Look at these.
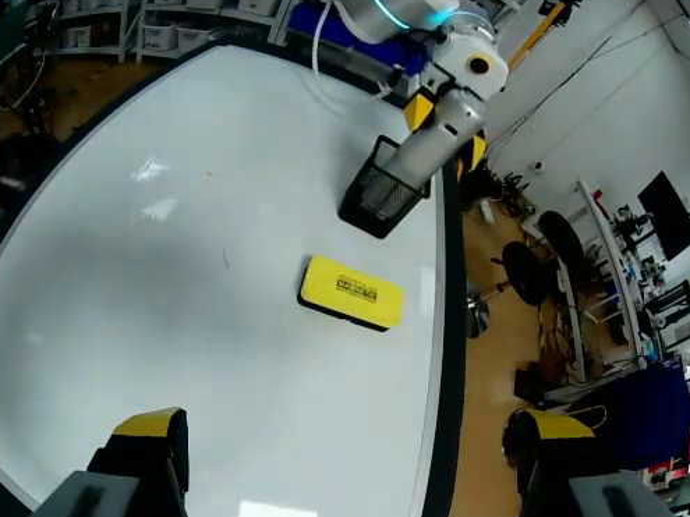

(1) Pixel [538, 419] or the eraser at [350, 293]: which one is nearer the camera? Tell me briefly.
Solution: I'd say pixel [538, 419].
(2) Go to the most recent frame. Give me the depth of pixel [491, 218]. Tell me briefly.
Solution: It's 202.1 cm away.
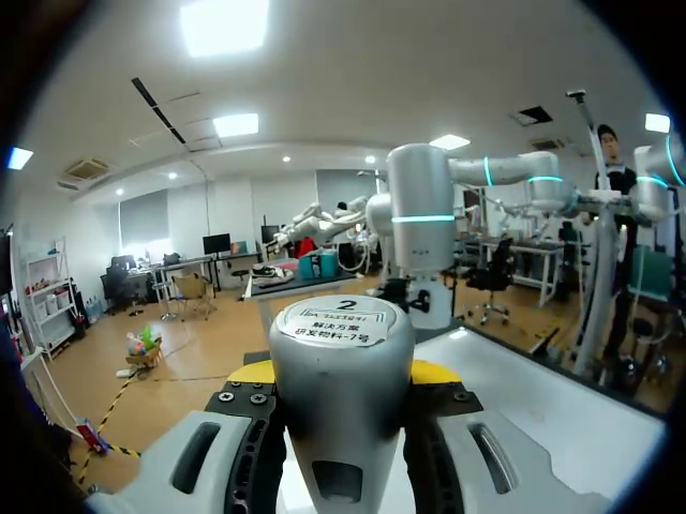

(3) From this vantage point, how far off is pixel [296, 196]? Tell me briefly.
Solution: I'd estimate 493.4 cm.
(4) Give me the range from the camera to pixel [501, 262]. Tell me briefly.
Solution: Roughly 204.1 cm.
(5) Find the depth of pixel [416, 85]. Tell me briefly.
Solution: Maybe 187.1 cm.
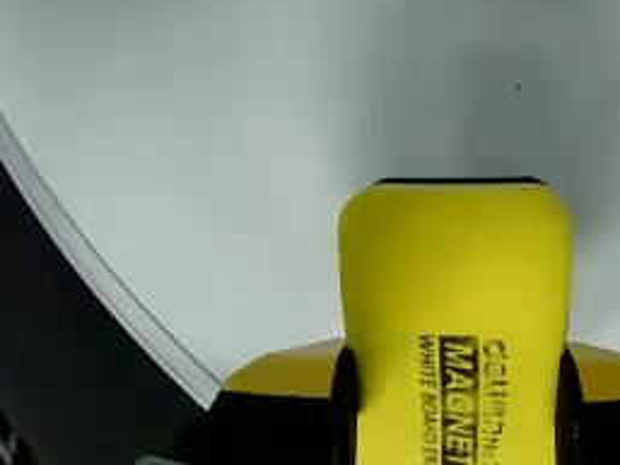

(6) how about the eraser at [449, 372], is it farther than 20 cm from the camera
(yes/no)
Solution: No
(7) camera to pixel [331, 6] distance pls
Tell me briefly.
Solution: Depth: 15.8 cm.
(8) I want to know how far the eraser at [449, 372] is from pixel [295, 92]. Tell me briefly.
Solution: Around 10.9 cm.
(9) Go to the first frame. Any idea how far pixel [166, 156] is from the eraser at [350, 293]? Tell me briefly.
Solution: It's about 30.3 cm.
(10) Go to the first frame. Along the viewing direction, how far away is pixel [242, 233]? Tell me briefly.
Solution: About 31.5 cm.
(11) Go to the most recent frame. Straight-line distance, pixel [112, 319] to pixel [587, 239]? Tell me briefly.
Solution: Around 19.5 cm.
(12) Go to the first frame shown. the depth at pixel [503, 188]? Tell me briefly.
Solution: 246.5 cm from the camera.
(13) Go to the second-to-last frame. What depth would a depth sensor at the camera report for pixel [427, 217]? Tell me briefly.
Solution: It's 29.5 cm away.
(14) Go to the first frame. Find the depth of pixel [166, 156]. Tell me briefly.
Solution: Close to 32.7 cm.
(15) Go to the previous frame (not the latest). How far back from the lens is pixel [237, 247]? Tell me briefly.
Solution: Around 434.4 cm.
